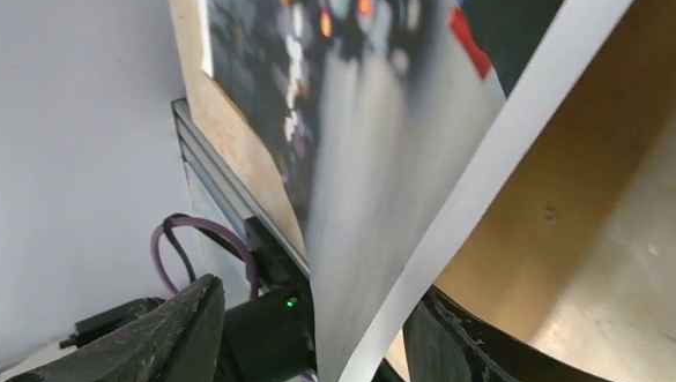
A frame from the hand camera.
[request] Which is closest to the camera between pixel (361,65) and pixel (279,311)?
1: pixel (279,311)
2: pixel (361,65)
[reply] 2
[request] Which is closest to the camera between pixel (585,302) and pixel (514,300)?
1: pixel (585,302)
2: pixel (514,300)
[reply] 1
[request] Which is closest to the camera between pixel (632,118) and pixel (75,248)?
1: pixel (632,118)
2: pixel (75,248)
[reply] 1
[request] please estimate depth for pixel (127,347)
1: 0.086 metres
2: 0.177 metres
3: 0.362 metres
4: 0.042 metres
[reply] 1
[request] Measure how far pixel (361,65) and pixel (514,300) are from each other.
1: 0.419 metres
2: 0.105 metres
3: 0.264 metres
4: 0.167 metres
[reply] 2
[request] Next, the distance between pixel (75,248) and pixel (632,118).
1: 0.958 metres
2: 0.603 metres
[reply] 2
